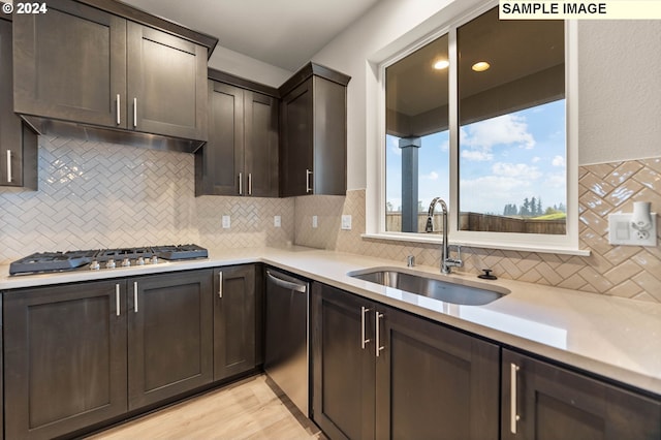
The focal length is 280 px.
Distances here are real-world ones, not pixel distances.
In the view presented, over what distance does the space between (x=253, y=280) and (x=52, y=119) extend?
1.52 meters

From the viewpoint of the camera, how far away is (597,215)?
1149 mm

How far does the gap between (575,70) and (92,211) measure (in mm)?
3029

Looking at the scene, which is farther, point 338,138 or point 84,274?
point 338,138

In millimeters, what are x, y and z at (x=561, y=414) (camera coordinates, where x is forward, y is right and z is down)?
(717, 598, 504)

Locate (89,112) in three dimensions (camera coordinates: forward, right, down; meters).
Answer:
(1.64, -1.43, -0.64)

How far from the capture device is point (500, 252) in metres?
1.44

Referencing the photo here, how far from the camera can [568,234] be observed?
4.17 ft

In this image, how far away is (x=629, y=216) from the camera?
1055mm

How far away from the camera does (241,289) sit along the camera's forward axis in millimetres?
2045

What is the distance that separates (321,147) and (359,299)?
1371 millimetres

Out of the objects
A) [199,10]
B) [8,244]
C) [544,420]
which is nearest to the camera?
[544,420]

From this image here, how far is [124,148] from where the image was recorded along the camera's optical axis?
217 cm

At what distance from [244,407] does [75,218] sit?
70.2 inches

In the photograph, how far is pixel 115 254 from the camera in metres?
1.83

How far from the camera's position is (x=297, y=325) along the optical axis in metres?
1.70

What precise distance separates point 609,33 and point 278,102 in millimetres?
2237

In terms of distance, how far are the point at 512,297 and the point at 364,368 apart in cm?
70

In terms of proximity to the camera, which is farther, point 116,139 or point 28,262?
point 116,139

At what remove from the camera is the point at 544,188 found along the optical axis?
140 cm

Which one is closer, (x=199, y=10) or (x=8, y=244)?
(x=8, y=244)

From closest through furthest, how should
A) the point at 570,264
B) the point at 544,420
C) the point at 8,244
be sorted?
1. the point at 544,420
2. the point at 570,264
3. the point at 8,244

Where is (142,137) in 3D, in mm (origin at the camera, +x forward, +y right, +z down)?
(1945, -1325, -577)
